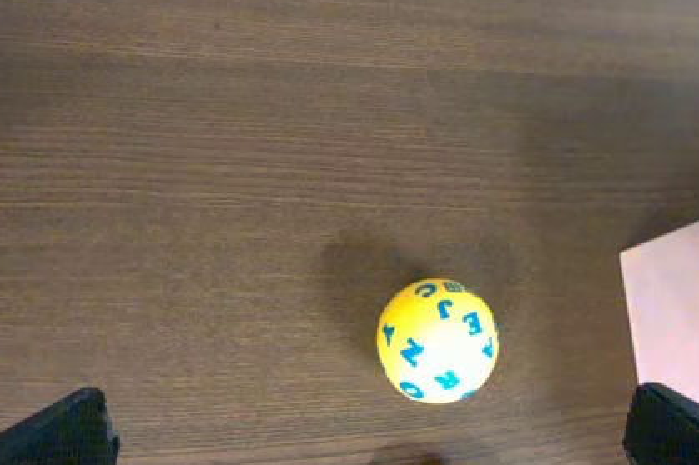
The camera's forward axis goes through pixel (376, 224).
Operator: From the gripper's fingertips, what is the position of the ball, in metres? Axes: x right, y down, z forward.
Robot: 0.031, 0.023, 0.175
